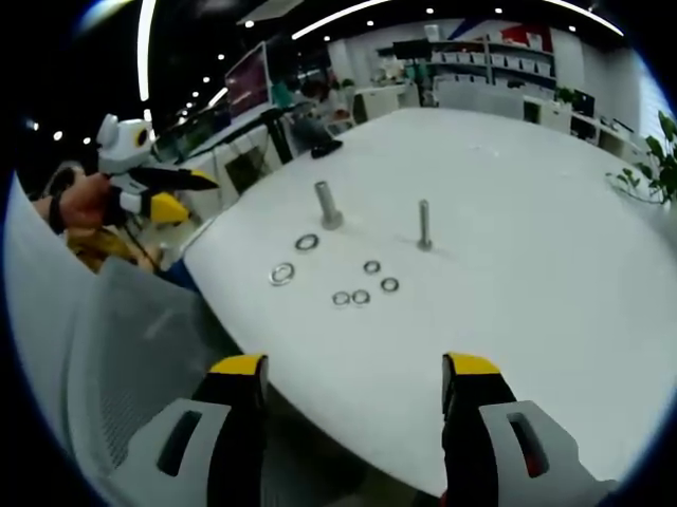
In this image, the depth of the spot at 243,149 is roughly 184.7 cm.
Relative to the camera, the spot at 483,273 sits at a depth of 20.4 cm.
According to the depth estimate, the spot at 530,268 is 18.8 cm from the camera.
